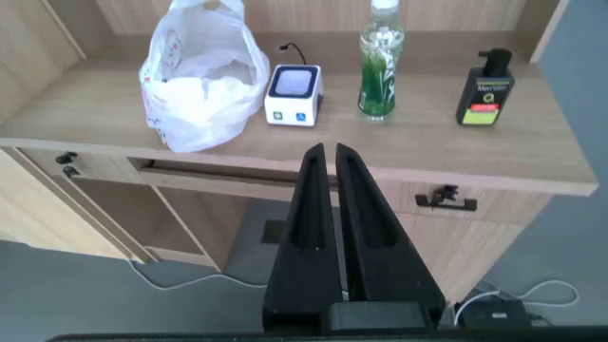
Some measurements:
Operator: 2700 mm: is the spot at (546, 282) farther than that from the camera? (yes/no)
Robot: No
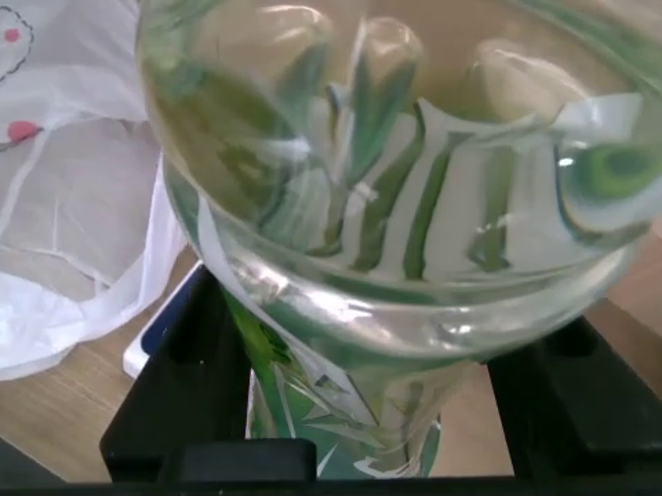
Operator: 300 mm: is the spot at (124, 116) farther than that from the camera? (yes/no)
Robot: Yes
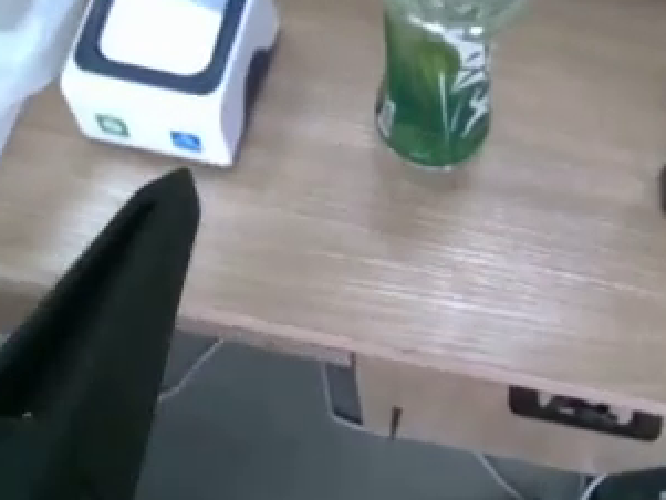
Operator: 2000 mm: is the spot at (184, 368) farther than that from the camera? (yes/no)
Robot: No
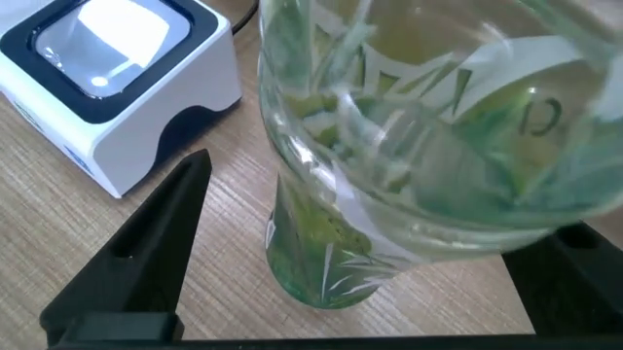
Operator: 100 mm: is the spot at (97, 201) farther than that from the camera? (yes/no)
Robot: Yes
